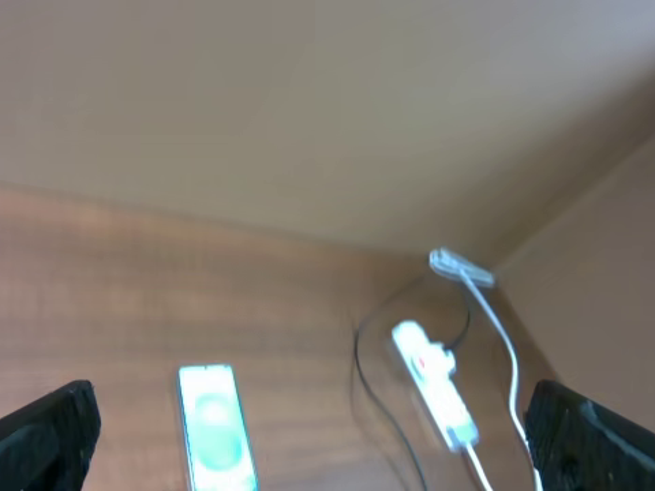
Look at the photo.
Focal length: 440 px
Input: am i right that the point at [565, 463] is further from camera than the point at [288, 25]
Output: No.
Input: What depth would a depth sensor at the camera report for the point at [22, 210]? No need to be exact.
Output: 55 cm.
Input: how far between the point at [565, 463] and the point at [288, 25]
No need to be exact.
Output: 53 cm.
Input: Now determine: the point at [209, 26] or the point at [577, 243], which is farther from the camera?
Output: The point at [577, 243].
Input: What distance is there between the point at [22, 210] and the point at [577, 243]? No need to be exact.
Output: 101 cm.
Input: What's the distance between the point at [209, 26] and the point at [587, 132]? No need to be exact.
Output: 72 cm.
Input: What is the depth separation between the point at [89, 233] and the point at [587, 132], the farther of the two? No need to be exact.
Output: 26 cm.
